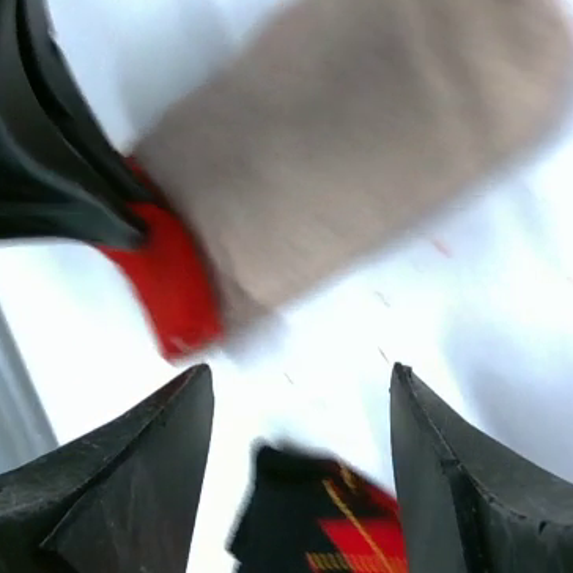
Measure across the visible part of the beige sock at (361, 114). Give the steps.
True size: about 8.0 cm
Edges: (292, 4), (424, 214)
Size in pixels = sqrt((424 - 292)^2 + (214 - 4)^2) = 248 px
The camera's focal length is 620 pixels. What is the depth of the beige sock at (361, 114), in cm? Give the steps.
Distance = focal length * true size / size in pixels = 620 * 8.0 / 248 = 20.0 cm
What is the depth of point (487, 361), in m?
0.20
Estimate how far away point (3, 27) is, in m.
0.13
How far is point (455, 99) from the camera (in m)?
0.18
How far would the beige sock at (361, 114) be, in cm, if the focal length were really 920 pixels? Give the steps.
Distance = focal length * true size / size in pixels = 920 * 8.0 / 248 = 29.7 cm
